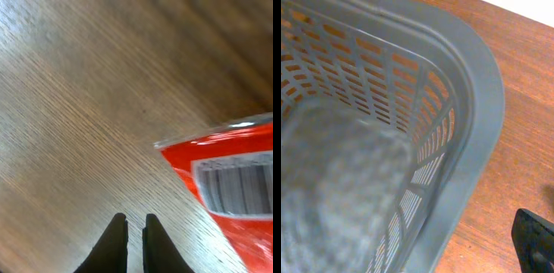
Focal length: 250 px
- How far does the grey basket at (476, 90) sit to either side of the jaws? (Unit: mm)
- Right: 50 mm.
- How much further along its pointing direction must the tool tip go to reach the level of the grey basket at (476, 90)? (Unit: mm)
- 72 mm.
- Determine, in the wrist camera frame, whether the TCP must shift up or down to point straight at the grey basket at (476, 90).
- Up.
